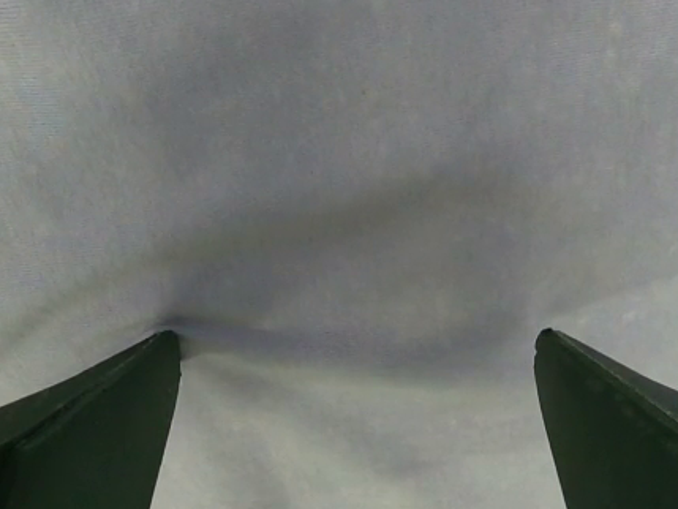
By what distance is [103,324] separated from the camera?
14.7 centimetres

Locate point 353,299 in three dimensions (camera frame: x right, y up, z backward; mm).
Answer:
(3, -11, -150)

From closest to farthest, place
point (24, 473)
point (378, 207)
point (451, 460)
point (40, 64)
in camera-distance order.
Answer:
point (24, 473) < point (40, 64) < point (378, 207) < point (451, 460)

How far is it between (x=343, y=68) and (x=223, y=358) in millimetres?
76

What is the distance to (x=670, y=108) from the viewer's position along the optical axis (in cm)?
13.3

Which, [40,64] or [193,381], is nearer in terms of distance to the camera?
[40,64]

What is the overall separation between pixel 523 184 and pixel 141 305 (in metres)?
0.092

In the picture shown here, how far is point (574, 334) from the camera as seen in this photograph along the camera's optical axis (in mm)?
163

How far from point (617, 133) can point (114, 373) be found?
0.377 ft

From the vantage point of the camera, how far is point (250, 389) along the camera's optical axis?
0.161m

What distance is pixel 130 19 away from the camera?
0.116 m

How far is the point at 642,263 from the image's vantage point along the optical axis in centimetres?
15.3

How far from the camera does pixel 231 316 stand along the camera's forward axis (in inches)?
5.89

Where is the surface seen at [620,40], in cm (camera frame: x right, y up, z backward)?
(5.7, 4.4, -12.5)

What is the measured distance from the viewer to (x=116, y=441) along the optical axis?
0.111 metres

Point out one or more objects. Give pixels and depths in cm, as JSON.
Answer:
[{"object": "fabric", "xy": [364, 120], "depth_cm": 12.9}]

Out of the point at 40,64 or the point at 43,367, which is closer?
the point at 40,64

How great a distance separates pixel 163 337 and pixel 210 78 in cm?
5.7
